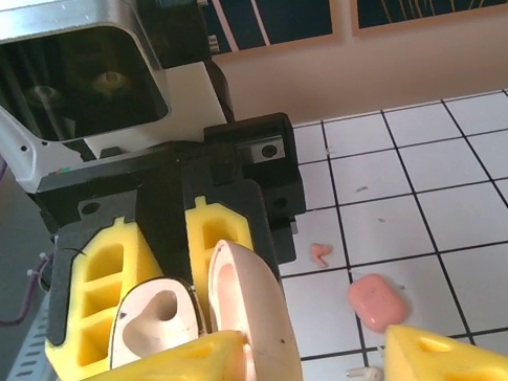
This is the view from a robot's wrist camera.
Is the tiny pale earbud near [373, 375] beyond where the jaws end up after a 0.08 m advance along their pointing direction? yes
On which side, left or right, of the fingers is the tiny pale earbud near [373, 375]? right
